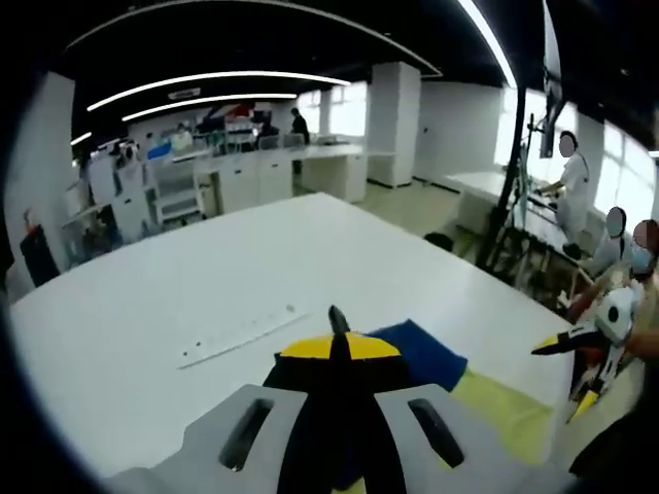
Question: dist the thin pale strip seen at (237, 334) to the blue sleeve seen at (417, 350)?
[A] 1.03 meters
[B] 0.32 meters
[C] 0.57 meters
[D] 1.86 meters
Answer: [B] 0.32 meters

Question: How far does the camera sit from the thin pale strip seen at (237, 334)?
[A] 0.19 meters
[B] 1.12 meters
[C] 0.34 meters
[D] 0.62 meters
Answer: [C] 0.34 meters

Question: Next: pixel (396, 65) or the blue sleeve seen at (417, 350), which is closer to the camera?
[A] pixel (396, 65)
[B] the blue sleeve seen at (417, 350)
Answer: [B] the blue sleeve seen at (417, 350)

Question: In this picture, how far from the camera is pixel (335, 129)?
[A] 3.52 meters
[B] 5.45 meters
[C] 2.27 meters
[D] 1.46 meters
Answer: [B] 5.45 meters

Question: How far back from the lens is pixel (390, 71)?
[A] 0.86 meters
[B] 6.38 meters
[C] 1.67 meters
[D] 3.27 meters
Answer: [D] 3.27 meters

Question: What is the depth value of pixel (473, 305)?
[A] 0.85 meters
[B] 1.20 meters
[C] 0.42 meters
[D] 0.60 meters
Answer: [C] 0.42 meters

